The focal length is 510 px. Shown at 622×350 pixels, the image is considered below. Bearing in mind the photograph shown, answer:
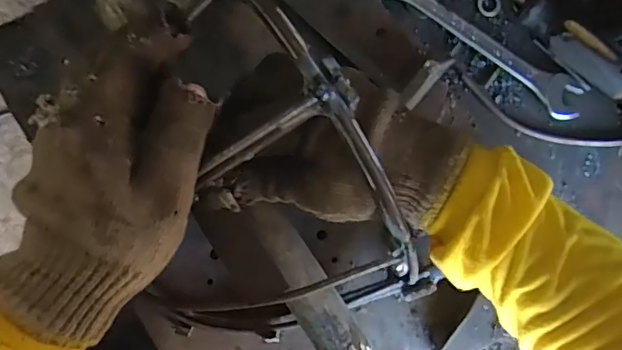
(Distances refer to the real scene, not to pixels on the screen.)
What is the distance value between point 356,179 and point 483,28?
218mm

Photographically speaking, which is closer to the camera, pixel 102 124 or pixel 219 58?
pixel 102 124

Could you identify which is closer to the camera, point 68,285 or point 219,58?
point 68,285

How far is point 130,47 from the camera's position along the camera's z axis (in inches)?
10.01

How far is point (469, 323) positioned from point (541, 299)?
0.378 feet

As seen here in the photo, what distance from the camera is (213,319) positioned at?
0.365 metres

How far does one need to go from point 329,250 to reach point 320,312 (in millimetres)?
66

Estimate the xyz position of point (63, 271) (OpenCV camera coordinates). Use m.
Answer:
(-0.114, 0.044, 0.239)

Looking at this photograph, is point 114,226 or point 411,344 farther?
point 411,344

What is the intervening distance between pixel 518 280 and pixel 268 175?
0.153 m

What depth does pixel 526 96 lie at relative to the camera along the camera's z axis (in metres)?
0.416

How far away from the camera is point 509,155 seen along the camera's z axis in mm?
296

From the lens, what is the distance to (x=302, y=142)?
286 mm

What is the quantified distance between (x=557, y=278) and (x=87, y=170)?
24.0 centimetres

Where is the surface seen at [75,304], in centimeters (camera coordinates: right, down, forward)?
(-10.9, 6.0, 24.2)

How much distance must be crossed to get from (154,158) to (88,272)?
6.0 cm

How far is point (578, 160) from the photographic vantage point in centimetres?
41.5

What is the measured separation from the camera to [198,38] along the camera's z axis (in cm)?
39.0

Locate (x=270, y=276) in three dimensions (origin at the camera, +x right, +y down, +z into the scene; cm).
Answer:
(-2.3, 5.6, 28.7)

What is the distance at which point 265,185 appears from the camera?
0.306m

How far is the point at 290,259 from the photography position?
0.327 m
